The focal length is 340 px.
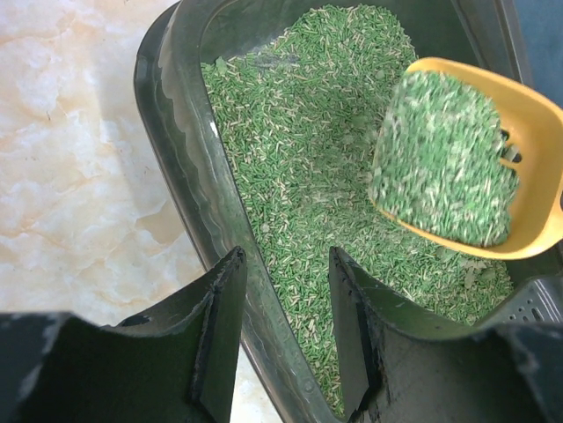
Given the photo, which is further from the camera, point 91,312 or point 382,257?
point 382,257

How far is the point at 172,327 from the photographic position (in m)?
0.07

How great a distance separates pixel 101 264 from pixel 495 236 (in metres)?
0.26

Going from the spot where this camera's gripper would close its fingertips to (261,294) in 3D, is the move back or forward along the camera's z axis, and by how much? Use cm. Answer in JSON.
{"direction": "forward", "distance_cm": 4.2}

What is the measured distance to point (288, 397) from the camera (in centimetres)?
19.8

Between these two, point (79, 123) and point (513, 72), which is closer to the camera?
point (513, 72)

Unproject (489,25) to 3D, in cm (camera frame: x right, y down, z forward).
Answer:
(13.9, -12.7, 23.1)

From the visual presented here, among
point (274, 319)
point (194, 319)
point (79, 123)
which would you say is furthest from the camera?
point (79, 123)

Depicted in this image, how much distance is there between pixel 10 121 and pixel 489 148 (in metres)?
0.32

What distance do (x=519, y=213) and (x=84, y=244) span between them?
28.9 cm

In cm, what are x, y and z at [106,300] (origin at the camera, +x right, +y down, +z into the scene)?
(-13.2, 6.5, 25.0)

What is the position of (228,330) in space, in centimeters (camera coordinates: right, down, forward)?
(-1.8, 3.7, 10.6)

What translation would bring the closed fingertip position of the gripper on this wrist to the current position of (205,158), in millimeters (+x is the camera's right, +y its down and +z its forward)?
(-43, -47, 29)

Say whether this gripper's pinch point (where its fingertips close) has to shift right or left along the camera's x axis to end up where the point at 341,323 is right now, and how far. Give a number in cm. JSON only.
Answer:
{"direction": "right", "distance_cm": 1.8}

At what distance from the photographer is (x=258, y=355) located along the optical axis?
202 millimetres

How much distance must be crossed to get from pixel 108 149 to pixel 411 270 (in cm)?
26.1

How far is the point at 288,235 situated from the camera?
0.27m

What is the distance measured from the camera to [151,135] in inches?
7.95

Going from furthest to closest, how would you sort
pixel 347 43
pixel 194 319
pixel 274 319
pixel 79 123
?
pixel 347 43 > pixel 79 123 > pixel 274 319 > pixel 194 319

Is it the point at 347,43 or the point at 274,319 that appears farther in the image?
the point at 347,43

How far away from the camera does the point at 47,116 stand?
9.58 inches

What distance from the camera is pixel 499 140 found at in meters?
0.20

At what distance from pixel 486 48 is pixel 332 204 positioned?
0.519 feet

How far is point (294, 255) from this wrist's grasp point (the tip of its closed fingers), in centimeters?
12.6

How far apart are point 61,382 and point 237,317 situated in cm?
9.6

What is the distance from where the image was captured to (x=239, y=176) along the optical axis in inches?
10.28

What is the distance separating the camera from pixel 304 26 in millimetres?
273
